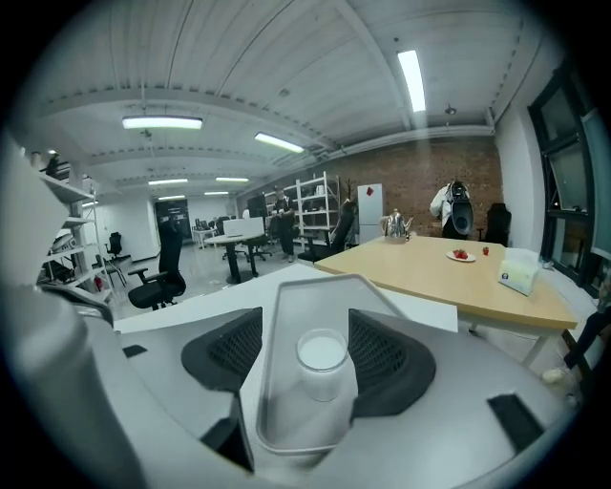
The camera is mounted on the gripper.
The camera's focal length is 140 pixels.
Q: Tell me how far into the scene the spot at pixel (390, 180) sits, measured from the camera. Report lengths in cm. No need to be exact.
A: About 285 cm
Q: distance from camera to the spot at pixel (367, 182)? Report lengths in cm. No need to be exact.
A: About 323 cm
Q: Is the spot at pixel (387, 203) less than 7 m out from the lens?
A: Yes
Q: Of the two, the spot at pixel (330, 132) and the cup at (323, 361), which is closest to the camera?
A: The cup at (323, 361)
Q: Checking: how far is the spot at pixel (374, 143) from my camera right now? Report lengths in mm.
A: About 2662 mm
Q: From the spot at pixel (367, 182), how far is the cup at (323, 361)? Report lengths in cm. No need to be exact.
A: About 375 cm
